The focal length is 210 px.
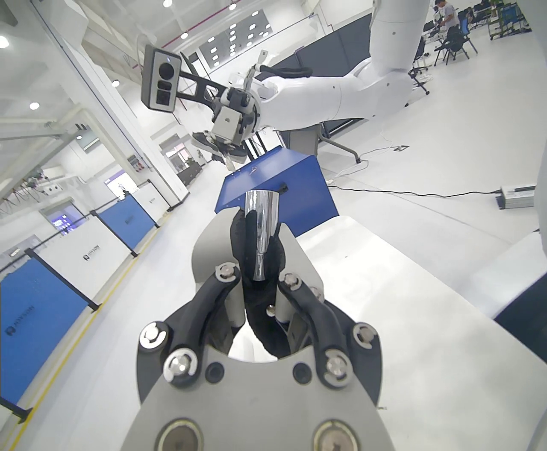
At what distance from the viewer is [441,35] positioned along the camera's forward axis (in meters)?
4.058

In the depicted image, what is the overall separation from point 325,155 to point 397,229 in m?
2.278

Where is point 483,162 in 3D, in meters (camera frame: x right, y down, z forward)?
(1.684, -0.506, 1.429)

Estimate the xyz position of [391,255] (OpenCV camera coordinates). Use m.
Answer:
(0.305, 0.062, 0.472)

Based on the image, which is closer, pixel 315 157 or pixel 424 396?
pixel 424 396

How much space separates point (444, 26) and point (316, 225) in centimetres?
655.1

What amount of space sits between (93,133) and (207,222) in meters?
3.860

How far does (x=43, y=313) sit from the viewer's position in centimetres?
222.8

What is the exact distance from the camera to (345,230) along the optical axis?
63.0cm

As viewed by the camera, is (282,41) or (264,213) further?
(282,41)

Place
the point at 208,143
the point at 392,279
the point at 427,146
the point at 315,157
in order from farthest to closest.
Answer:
the point at 427,146, the point at 315,157, the point at 392,279, the point at 208,143

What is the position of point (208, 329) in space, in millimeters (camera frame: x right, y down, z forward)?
(-19, 36, 72)

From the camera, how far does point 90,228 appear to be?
3.409 meters

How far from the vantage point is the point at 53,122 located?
160.53 inches

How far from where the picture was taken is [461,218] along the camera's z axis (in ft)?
3.807

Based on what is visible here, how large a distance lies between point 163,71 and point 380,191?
197.2cm

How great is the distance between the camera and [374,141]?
9.149 feet

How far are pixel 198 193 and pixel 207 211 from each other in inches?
88.45

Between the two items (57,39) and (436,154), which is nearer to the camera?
(436,154)

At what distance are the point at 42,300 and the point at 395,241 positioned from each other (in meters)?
3.734

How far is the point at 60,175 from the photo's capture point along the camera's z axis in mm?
4660

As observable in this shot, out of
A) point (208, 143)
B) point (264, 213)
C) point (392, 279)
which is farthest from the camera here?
point (392, 279)

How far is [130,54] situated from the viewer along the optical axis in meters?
4.476
